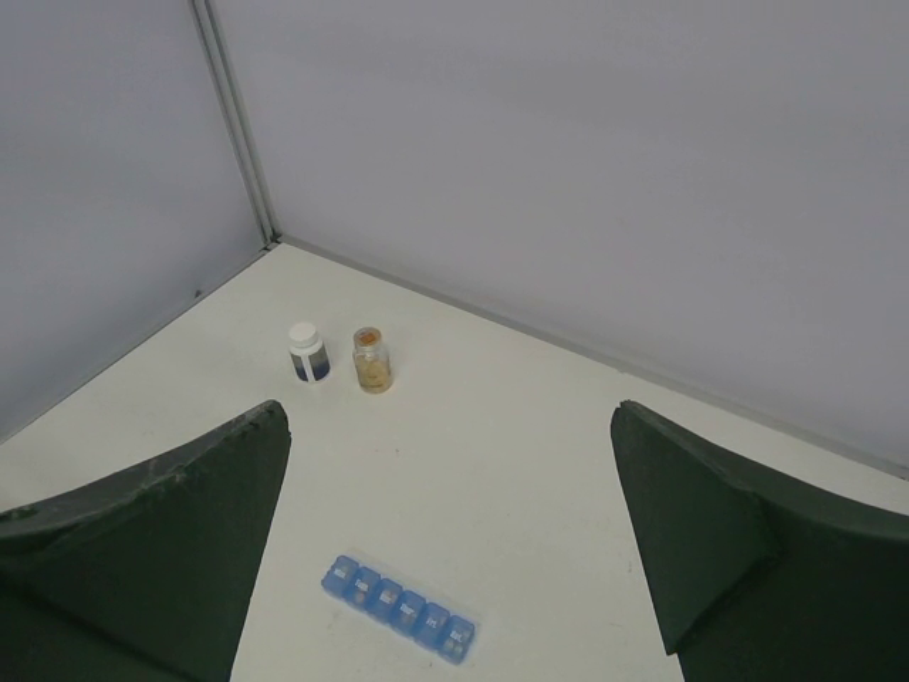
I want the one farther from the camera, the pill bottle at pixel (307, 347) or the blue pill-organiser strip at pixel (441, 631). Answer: the pill bottle
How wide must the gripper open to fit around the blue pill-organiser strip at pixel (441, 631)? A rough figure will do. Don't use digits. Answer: forty-one millimetres
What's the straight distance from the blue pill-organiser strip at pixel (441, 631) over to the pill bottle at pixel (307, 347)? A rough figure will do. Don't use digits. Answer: four hundred eleven millimetres
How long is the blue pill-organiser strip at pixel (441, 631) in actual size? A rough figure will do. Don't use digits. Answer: one hundred sixty-nine millimetres
